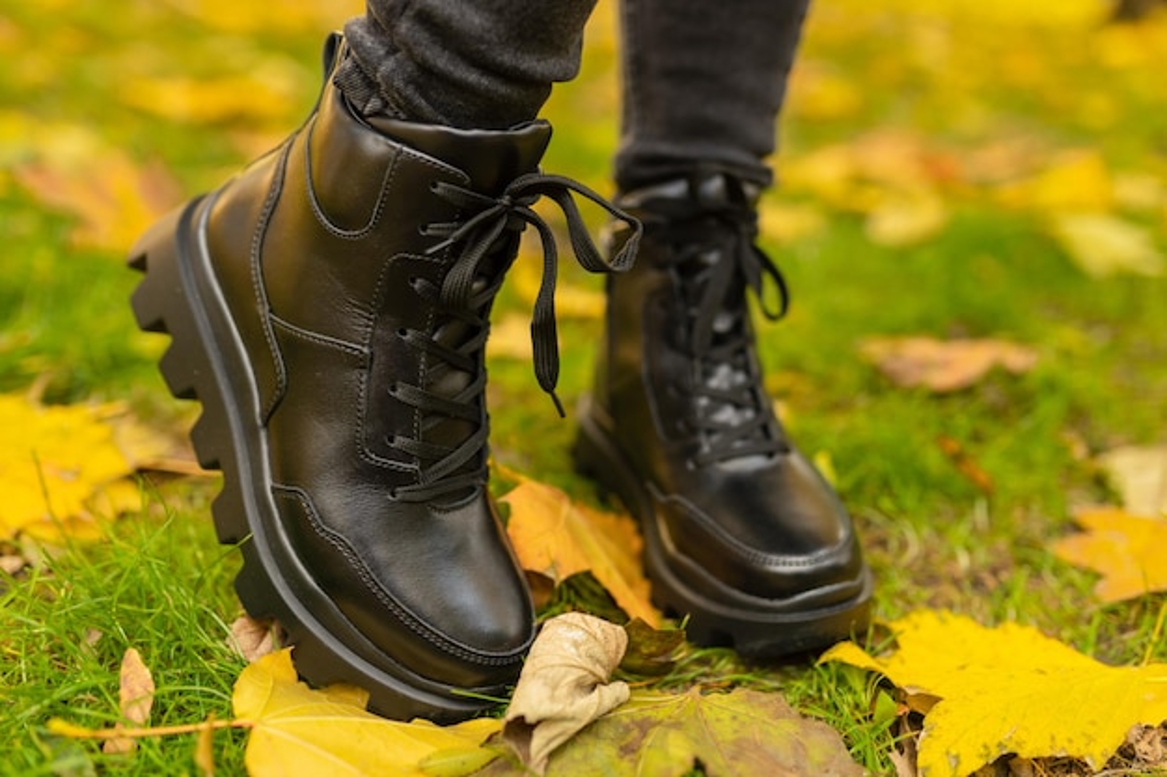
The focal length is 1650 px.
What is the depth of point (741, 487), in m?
0.705
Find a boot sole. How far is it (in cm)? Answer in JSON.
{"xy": [248, 477], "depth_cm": 65.1}
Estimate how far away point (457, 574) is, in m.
0.625
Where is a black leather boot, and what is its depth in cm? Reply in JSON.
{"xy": [360, 390], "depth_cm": 62.9}
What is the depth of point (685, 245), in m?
0.738
